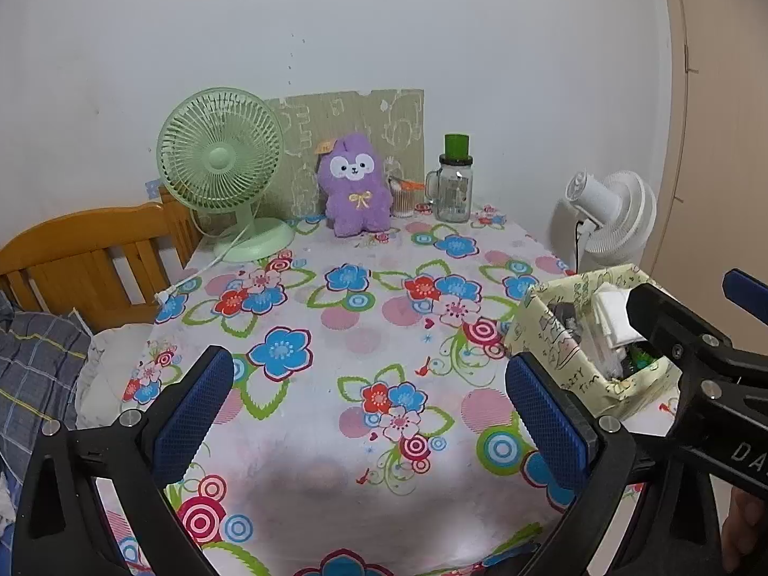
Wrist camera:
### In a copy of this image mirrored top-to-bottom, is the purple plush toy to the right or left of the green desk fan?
right

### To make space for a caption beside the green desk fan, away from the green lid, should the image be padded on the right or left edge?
left

